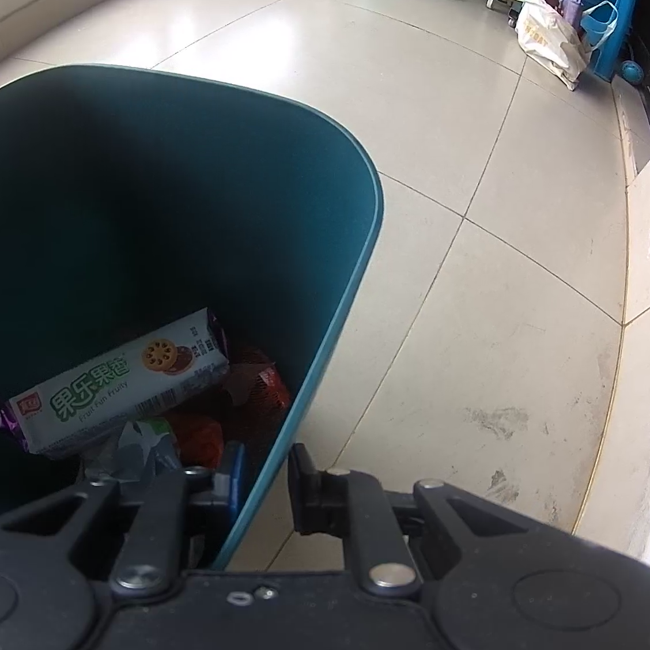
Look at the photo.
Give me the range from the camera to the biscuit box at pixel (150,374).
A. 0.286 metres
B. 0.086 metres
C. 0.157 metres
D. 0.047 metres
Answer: A.
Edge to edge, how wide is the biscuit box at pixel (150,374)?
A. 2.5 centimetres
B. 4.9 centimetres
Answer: B.
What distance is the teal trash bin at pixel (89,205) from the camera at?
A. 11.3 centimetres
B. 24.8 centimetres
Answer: B.
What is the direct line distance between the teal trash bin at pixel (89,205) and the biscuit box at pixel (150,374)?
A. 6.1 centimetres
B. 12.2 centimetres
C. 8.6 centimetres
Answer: B.
